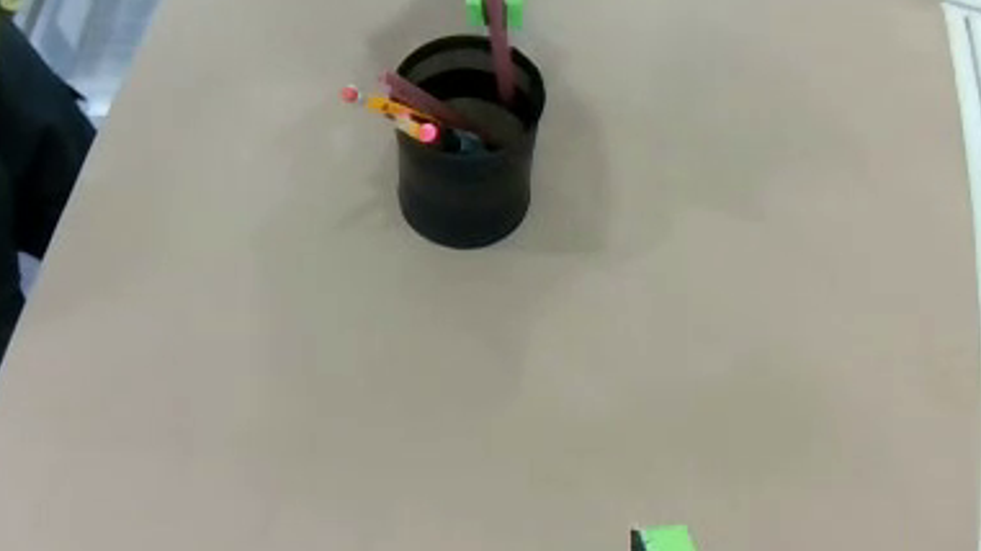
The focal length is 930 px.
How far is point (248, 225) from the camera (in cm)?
57.5
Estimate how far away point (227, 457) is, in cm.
51.5
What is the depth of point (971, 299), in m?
0.52
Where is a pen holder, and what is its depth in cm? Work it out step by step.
Position in the image: (464, 202)
Endpoints: (466, 248), (474, 37)
Size in the image = √((474 − 466)² + (248 − 37)²) = 211 px
Real size ≈ 12.3 cm
Distance = focal length × real size / size in the image = 930 × 12.3 / 211 = 54.2 cm
